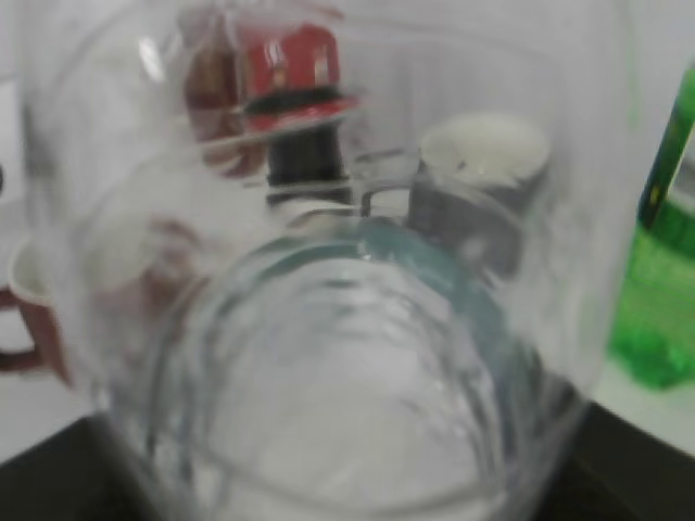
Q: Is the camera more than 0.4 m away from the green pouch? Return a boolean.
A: No green pouch visible
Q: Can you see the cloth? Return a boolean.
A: False
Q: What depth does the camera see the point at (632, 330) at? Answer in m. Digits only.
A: 0.26
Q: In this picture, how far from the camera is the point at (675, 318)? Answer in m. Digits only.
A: 0.24
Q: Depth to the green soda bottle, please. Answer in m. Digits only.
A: 0.24
